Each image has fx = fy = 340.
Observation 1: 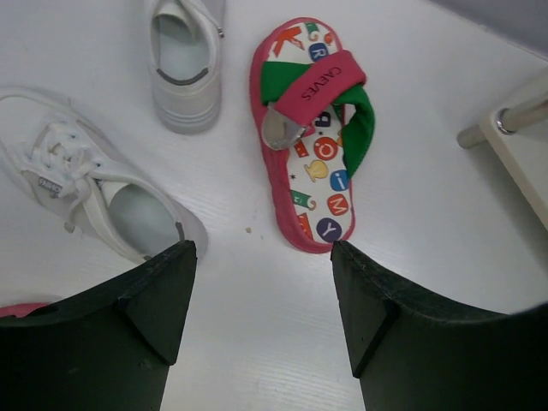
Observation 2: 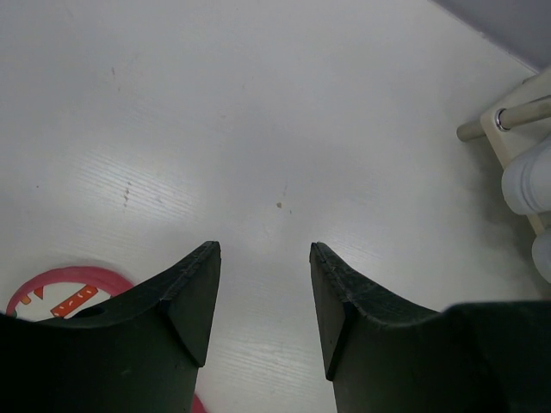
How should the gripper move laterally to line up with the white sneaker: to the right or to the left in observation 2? Right.
